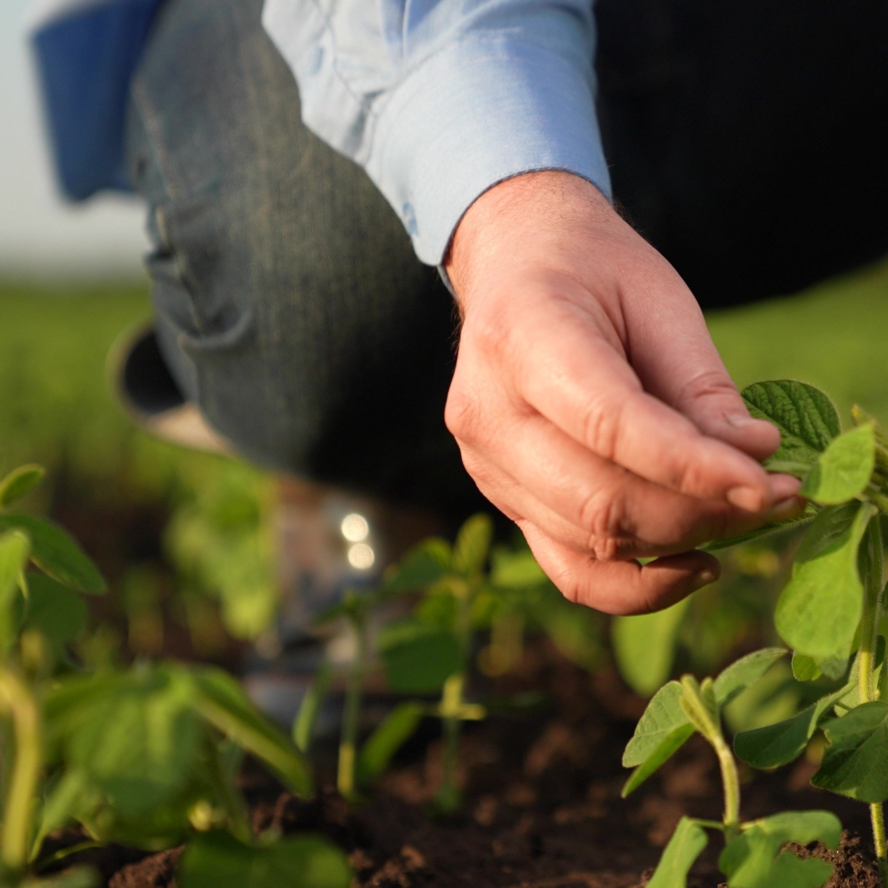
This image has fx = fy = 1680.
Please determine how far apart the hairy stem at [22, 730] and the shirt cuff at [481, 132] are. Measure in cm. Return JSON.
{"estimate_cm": 34.6}
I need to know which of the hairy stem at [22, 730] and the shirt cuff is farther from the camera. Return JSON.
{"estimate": "shirt cuff"}
